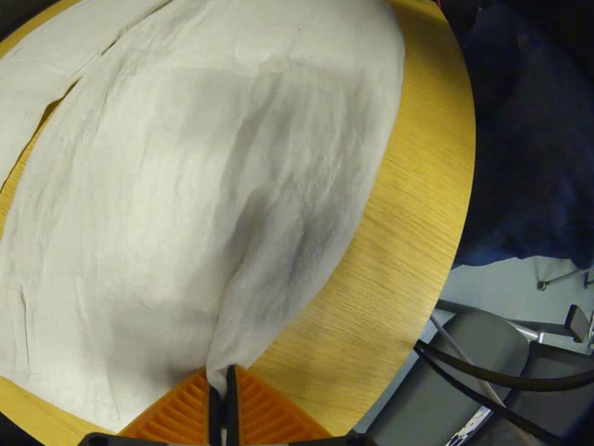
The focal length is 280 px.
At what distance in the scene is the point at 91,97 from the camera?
15.5 cm

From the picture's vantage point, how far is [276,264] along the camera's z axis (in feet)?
0.502

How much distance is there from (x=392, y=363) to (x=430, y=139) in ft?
0.610

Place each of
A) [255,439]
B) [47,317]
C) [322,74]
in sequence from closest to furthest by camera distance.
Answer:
[255,439]
[47,317]
[322,74]

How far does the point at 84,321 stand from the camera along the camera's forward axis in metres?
0.129

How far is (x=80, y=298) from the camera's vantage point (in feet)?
0.433

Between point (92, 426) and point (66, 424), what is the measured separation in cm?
3.3

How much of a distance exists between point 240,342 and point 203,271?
2.00 inches

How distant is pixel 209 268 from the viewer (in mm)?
149

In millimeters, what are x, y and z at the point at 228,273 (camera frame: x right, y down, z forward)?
(-38, 32, 151)

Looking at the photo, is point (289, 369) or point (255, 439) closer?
point (255, 439)

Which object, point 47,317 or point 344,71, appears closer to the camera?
point 47,317

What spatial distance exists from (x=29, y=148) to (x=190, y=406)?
0.832 ft

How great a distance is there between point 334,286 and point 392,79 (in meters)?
0.188

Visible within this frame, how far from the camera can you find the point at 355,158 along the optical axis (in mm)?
172

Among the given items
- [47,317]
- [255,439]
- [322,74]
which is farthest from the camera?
[322,74]

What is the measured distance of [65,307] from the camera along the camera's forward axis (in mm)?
129

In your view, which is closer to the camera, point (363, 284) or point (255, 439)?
point (255, 439)

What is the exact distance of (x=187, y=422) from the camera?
7.5cm

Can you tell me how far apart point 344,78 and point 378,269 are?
0.513ft

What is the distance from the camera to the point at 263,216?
0.513ft

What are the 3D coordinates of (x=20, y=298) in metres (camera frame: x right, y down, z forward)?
(-0.200, 0.058, 0.122)

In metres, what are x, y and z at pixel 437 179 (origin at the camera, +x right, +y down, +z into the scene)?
(0.107, -0.039, 0.189)
